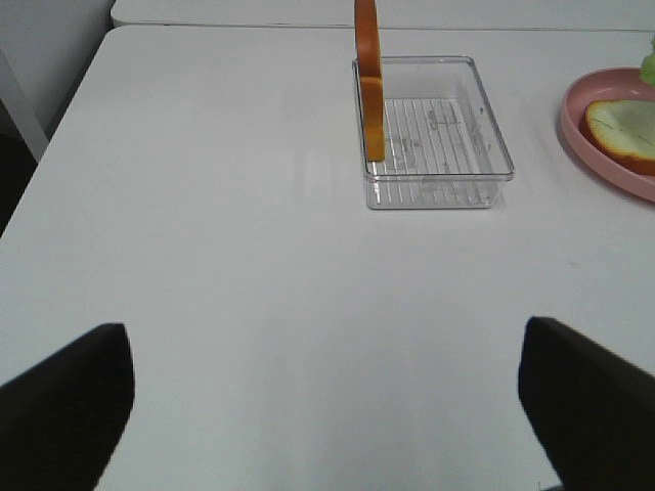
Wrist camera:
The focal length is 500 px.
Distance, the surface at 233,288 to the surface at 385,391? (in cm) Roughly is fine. 15 cm
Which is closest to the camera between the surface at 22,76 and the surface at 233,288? the surface at 233,288
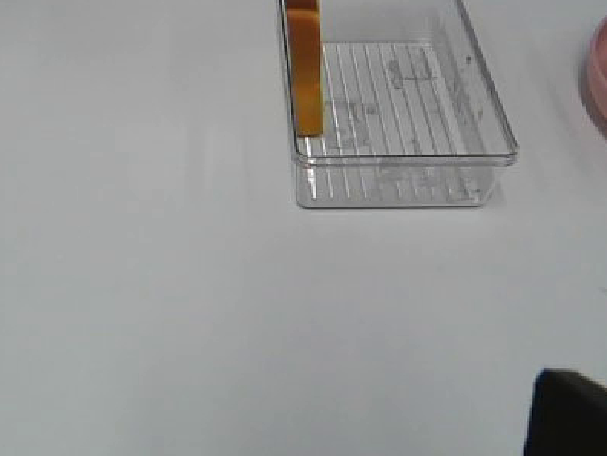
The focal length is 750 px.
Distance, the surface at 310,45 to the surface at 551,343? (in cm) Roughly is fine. 22 cm
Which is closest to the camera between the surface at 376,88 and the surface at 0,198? the surface at 0,198
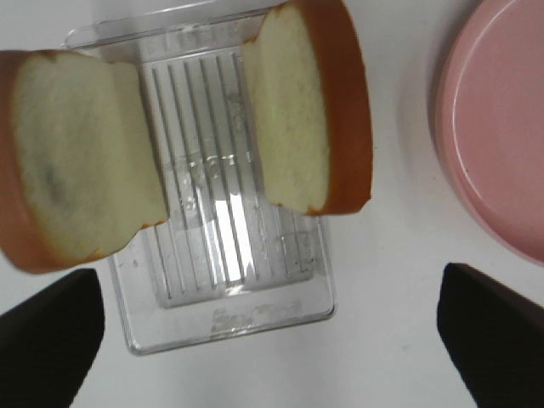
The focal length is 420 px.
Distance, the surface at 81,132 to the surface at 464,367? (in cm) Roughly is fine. 18 cm
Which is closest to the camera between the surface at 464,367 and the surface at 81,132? the surface at 464,367
